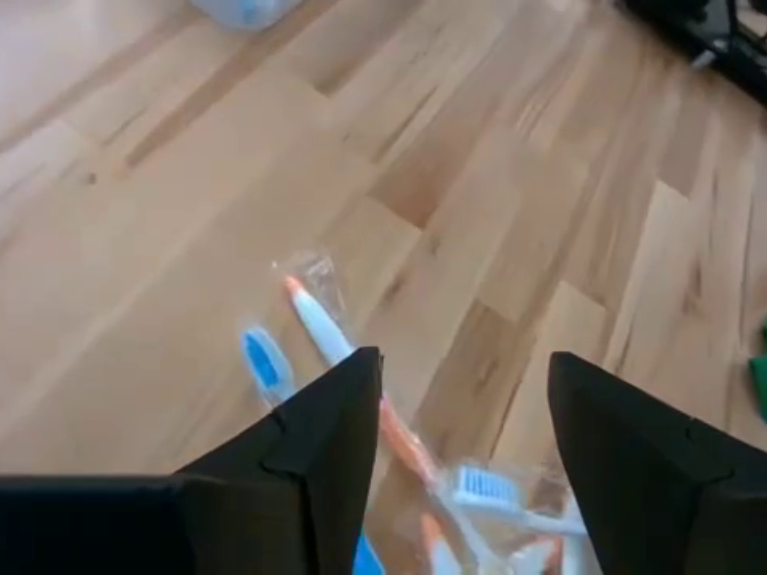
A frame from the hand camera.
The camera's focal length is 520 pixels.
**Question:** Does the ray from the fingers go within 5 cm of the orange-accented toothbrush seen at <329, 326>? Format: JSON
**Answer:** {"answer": false}

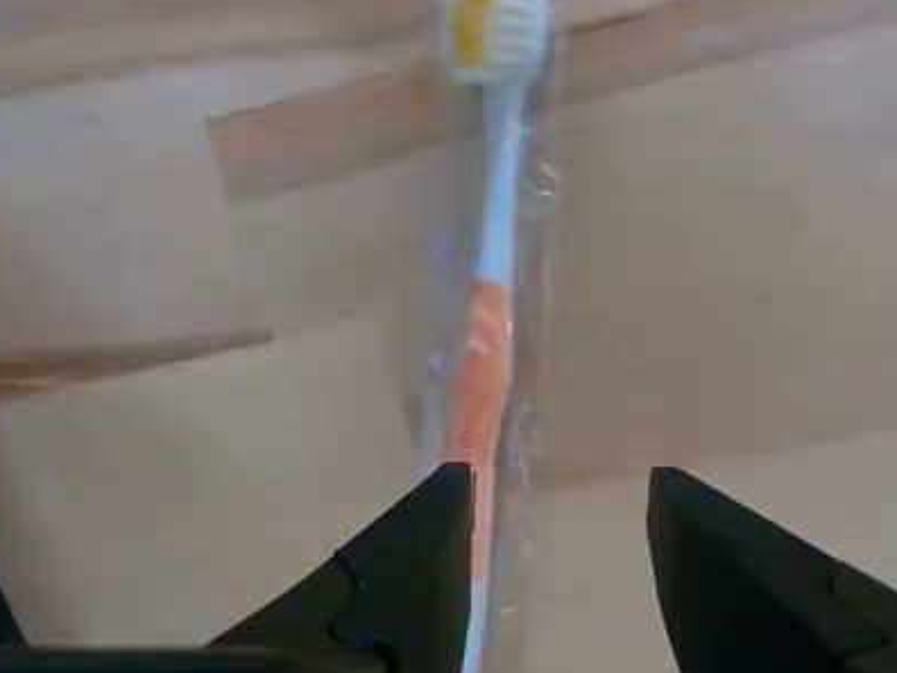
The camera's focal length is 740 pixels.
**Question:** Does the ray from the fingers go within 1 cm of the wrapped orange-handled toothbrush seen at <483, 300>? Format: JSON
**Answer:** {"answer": false}

